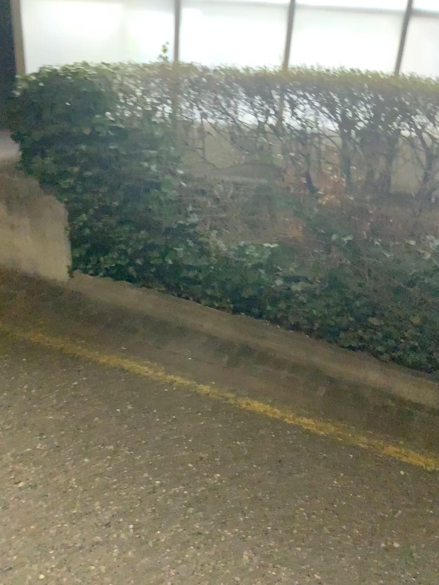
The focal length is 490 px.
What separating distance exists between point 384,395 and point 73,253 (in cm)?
221

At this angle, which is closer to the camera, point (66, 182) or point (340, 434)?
point (340, 434)

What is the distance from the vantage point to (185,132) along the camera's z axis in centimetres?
268

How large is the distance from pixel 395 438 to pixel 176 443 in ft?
3.35

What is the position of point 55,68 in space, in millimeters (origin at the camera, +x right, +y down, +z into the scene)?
(-998, -1327, 2963)

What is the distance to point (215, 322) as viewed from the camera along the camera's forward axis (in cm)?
302

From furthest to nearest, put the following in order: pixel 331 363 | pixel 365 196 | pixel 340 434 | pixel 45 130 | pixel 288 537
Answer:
1. pixel 45 130
2. pixel 331 363
3. pixel 365 196
4. pixel 340 434
5. pixel 288 537

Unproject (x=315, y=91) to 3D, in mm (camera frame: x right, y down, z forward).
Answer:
(460, -924, 2305)

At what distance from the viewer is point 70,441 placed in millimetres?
2020

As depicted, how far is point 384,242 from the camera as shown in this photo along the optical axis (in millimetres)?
2641

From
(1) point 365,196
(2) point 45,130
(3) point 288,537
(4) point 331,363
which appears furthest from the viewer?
(2) point 45,130

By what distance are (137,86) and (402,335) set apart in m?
1.97

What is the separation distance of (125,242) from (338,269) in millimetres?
1337

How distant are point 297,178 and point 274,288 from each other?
0.66 meters

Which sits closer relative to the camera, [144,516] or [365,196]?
[144,516]

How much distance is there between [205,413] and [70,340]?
941 millimetres

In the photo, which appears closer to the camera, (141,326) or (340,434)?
(340,434)

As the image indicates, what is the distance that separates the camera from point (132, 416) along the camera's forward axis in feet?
7.23

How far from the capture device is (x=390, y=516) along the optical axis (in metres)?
1.85

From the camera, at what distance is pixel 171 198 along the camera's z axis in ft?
9.63

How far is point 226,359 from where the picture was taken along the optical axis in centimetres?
274

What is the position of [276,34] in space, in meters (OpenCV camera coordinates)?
(0.38, -1.67, 3.21)

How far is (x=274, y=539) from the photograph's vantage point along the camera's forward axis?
170 centimetres
